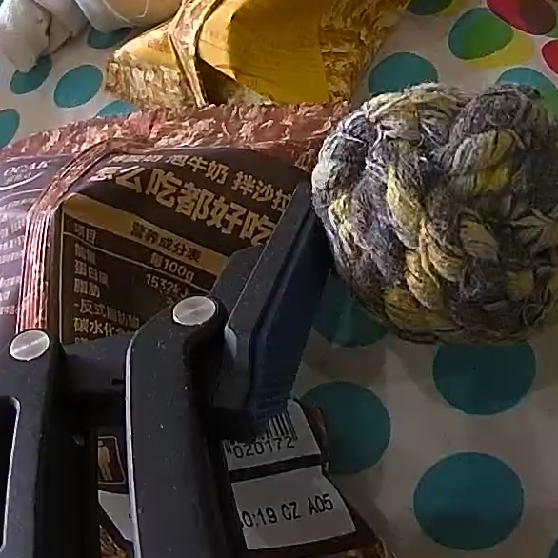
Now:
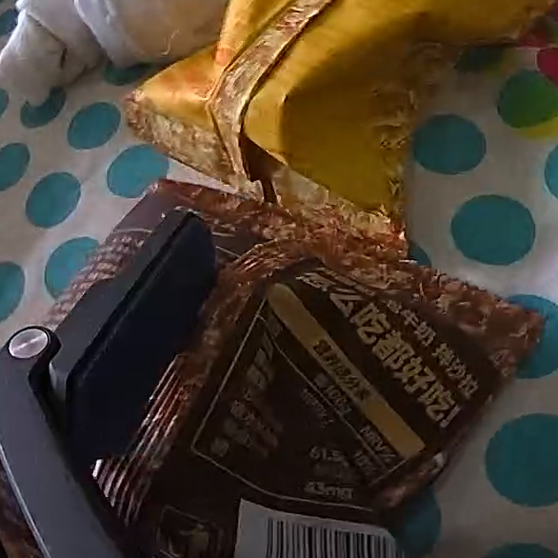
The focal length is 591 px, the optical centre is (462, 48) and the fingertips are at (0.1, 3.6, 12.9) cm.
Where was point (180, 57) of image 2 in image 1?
[158, 20]
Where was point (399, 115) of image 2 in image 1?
[346, 46]
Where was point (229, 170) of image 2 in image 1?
[192, 104]
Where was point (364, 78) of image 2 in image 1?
[312, 11]
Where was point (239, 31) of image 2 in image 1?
out of view
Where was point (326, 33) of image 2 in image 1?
out of view
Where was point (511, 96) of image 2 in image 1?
[461, 32]
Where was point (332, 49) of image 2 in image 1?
out of view
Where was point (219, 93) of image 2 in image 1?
[178, 24]
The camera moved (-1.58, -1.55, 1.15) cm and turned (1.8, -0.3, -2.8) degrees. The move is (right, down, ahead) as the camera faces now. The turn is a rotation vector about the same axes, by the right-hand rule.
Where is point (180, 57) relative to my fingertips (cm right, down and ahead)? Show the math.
Same point in image 1: (158, 20)
Lens distortion: too large to triangulate
Depth by eye ≈ 19.8 cm
Right of the camera ≈ -10.3 cm
Down from the camera ≈ 0.3 cm
From the fingertips = (right, down, depth) − fingertips = (-10.3, 0.3, 19.8) − (0.1, 3.6, 12.9) = (-10.4, -3.3, 6.9) cm
Between the fingers? no
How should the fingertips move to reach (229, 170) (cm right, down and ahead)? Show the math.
Same point in image 1: (192, 104)
Lens distortion: too large to triangulate
Depth by eye ≈ 16.9 cm
Right of the camera ≈ -7.2 cm
Down from the camera ≈ 3.8 cm
From the fingertips = (right, down, depth) − fingertips = (-7.2, 3.8, 16.9) − (0.1, 3.6, 12.9) = (-7.3, 0.2, 4.0) cm
Between the fingers? no
